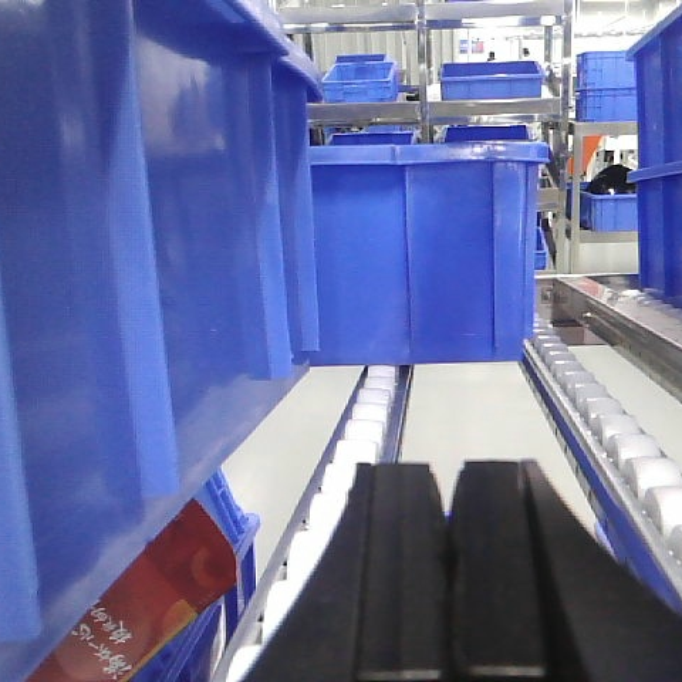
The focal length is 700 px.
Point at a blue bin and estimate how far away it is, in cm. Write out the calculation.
Position in the image: (426, 247)
Endpoints: (429, 145), (432, 360)
Size in the image = sqrt((432 - 429)^2 + (360 - 145)^2) = 215 px
Actual size ≈ 16.9 cm
Distance = focal length * actual size / size in the image = 700 * 16.9 / 215 = 55.0 cm
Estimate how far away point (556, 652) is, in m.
0.072
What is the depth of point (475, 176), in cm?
53.1
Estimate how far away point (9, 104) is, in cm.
16.5
